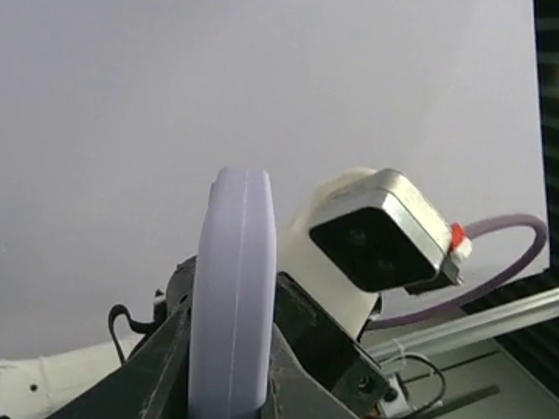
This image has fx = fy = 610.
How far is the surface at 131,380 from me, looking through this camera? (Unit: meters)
0.097 m

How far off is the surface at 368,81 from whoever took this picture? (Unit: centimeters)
86.6 cm

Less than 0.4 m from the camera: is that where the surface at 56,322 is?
no

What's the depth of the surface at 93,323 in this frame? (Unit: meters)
0.856 m

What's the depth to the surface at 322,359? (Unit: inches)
9.5 in

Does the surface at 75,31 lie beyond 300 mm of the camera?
yes

